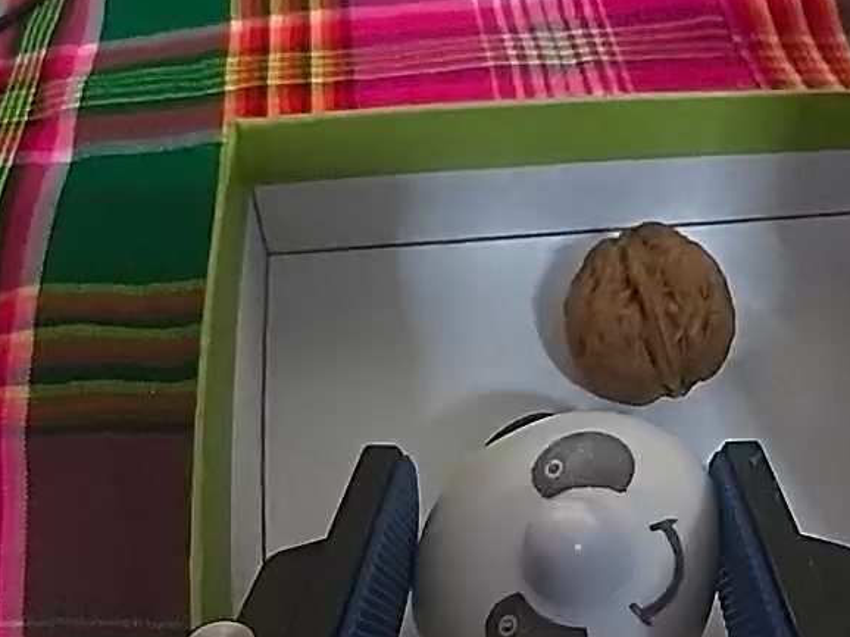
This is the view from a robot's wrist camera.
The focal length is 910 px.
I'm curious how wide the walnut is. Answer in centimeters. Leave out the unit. 2.9
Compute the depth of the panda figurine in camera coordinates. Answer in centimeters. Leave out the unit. 9.9
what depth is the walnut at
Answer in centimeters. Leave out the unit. 14.2
